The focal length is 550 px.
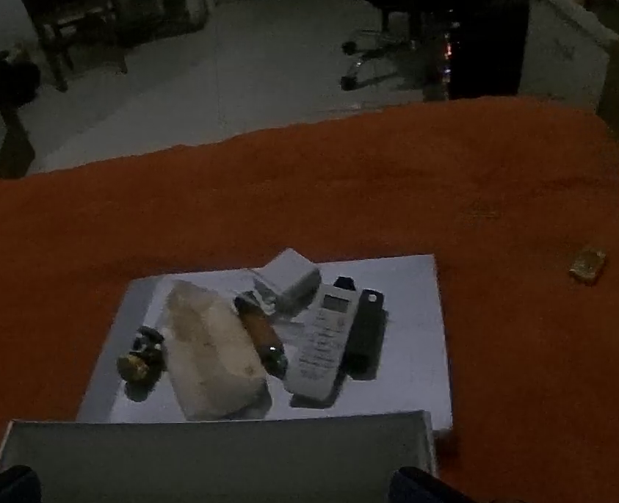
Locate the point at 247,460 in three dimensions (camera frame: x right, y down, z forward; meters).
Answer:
(-0.049, 0.173, 0.434)

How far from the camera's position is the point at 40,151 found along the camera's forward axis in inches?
78.68

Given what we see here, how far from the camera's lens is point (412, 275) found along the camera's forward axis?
0.64m

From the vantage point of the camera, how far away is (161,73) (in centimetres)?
234.2

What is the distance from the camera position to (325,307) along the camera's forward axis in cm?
59.0

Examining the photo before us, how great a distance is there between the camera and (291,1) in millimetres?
2870

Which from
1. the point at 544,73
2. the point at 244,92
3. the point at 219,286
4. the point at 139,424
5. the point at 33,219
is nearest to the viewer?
the point at 139,424

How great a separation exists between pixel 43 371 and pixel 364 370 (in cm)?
39.1

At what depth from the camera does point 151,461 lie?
1.430 feet

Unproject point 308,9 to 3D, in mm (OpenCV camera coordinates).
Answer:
(36, -1291, 2729)

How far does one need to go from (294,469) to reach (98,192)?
0.62 metres

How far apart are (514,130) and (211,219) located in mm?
525

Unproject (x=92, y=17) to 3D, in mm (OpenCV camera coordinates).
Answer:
(-1067, -1273, 2542)

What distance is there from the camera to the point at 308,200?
31.38 inches

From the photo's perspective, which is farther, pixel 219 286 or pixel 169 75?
pixel 169 75

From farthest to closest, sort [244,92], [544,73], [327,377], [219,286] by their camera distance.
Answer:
[244,92], [544,73], [219,286], [327,377]

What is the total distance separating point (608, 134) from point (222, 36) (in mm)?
2127

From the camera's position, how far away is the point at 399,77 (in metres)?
2.02

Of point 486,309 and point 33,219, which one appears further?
point 33,219

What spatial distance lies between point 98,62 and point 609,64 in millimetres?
2446

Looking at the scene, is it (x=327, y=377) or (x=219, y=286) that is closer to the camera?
(x=327, y=377)

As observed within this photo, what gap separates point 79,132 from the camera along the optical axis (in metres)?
2.05

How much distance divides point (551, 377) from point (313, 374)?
265 mm
